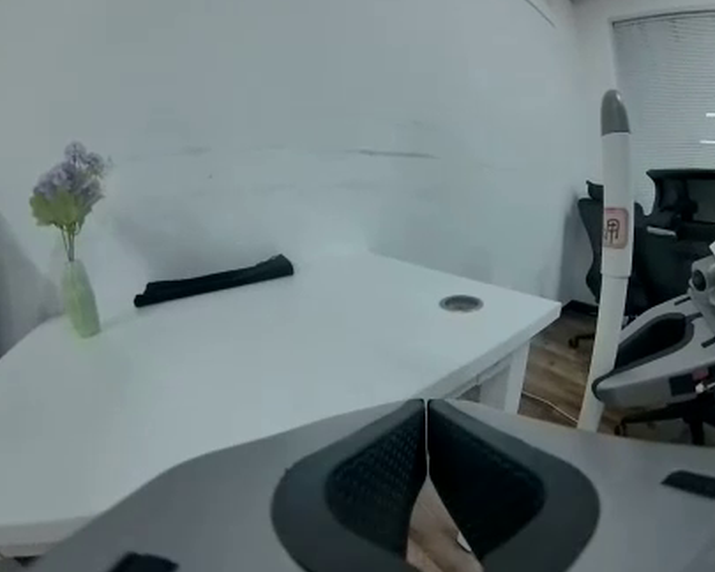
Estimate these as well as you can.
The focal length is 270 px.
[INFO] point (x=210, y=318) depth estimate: 17.3 inches
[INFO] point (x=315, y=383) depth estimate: 10.0 inches
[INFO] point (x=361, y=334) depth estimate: 13.3 inches
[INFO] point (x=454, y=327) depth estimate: 12.6 inches
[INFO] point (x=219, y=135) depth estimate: 23.2 inches
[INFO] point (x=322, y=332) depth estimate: 14.0 inches
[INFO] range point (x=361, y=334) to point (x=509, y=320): 7.7 inches
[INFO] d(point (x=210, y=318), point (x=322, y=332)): 8.4 inches
